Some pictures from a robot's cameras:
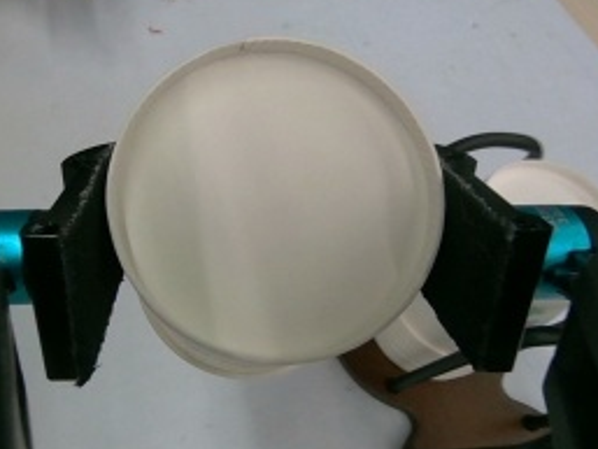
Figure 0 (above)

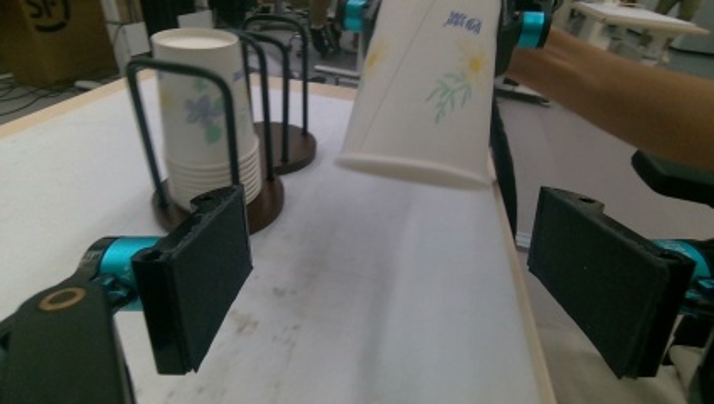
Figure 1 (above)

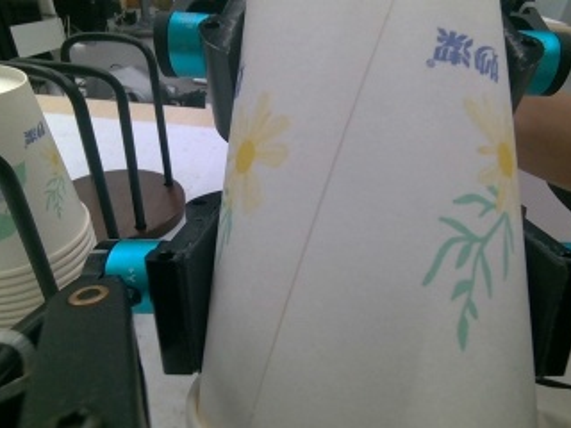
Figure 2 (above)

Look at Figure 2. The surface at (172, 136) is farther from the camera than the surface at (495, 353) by 399mm.
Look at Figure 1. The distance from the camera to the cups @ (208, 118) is 246mm.
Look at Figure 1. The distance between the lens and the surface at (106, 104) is 464mm.
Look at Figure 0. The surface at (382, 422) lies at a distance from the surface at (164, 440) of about 118mm.
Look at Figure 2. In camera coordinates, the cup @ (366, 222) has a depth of 65mm.
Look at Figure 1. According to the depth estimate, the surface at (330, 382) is 197mm from the camera.
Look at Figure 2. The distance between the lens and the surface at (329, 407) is 64mm.
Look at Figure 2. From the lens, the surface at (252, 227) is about 73mm away.
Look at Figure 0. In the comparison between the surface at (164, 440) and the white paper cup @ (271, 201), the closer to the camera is the white paper cup @ (271, 201).
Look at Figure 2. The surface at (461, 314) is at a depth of 63mm.
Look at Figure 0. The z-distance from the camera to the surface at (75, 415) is 257mm.
